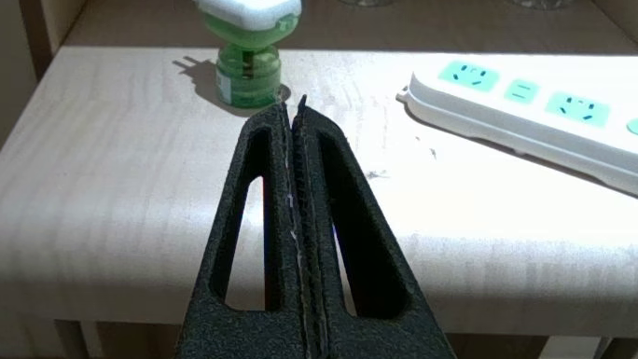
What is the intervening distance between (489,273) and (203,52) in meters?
0.267

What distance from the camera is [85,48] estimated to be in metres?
0.460

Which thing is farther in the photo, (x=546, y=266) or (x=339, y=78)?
(x=339, y=78)

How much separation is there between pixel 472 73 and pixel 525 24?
16.0cm

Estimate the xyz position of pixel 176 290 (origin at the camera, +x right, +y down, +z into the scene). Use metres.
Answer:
(-0.079, 0.061, 0.332)

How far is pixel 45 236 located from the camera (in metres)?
0.323

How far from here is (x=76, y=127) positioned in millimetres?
380

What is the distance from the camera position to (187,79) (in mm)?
435

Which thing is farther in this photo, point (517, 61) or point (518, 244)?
point (517, 61)

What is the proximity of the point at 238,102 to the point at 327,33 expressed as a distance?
13.2 cm

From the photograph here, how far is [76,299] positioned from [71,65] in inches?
7.55

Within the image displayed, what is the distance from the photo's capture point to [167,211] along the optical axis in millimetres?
330

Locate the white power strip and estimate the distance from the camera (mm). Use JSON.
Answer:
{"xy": [547, 121], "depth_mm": 369}

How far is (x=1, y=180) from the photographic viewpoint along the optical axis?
0.336 metres

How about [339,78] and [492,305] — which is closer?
[492,305]

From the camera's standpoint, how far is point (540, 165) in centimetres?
37.9

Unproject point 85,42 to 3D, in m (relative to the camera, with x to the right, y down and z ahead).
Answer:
(-0.191, -0.112, 0.469)

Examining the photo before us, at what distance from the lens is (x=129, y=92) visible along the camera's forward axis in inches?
16.39
